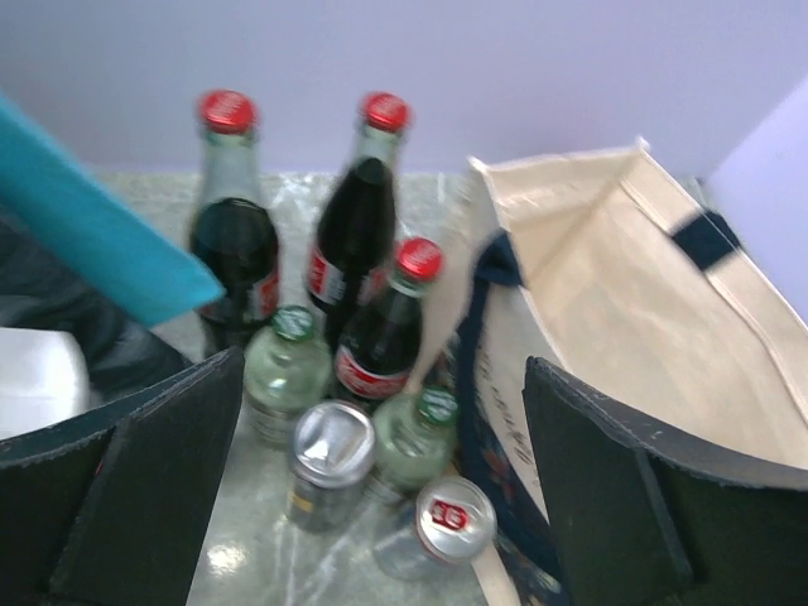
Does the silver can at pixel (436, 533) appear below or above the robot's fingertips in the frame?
Below
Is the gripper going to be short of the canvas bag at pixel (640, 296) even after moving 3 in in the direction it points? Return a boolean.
True
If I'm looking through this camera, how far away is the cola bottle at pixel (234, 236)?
11.5 in
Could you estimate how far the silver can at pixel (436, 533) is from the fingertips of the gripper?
7.8 in
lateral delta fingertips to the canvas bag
Right by 7.5 in
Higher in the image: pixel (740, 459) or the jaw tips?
The jaw tips
